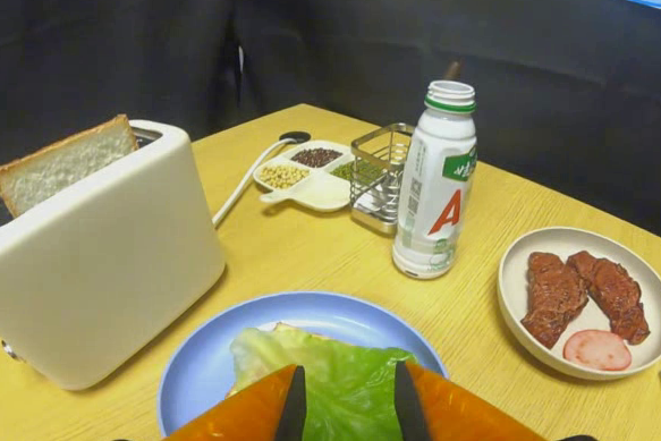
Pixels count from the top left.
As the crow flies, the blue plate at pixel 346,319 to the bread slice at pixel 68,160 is 25.4 centimeters.
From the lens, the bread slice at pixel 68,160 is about 19.5 centimeters away.
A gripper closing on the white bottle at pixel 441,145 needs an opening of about 5.8 centimeters.
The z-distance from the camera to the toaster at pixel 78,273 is 19.4 centimeters.
